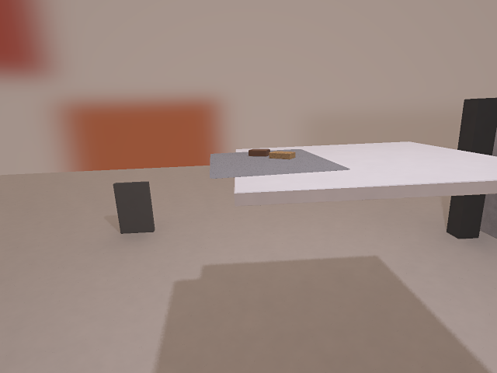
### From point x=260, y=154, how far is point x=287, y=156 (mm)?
117 mm.

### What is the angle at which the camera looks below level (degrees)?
14 deg.

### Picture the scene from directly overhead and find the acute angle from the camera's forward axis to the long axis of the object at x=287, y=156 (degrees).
56 deg.

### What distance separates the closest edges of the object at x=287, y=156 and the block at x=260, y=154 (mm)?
27 mm.

